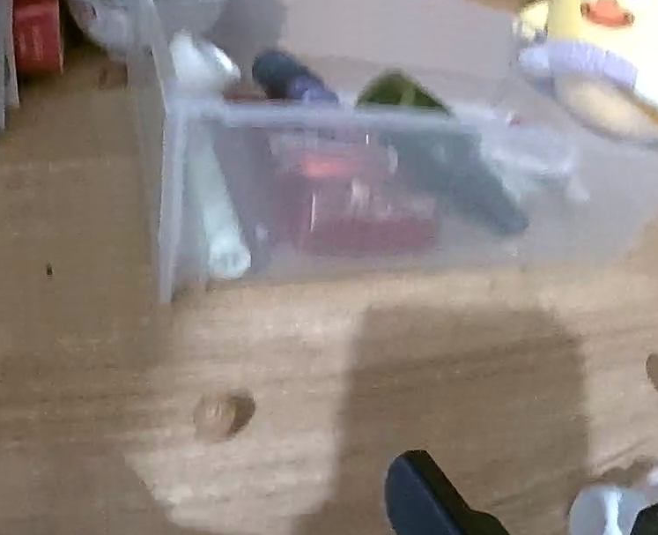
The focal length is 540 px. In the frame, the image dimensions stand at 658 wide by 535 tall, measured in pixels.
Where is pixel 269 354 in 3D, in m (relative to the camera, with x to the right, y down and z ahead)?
(-0.019, 0.029, 0.178)

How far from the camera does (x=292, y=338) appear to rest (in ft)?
0.608

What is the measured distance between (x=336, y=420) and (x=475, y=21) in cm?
27.1

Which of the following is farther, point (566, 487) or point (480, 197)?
point (480, 197)

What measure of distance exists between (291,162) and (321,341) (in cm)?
6.5

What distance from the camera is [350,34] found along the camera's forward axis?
0.299 metres

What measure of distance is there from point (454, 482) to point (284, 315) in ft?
0.273

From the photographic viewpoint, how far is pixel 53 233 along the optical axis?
191mm

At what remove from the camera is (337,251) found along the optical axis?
199 millimetres

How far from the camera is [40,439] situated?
0.133 m

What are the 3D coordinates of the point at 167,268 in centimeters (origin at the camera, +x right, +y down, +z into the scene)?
(-5.2, 0.0, 16.9)

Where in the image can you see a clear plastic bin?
[579, 215]

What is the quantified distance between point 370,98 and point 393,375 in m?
0.131

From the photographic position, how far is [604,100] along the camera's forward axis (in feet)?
1.222

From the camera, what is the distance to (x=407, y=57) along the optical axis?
322mm

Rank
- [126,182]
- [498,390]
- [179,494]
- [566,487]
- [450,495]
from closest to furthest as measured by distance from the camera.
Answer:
[450,495] < [179,494] < [566,487] < [498,390] < [126,182]

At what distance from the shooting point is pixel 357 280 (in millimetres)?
214

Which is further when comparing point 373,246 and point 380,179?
point 373,246
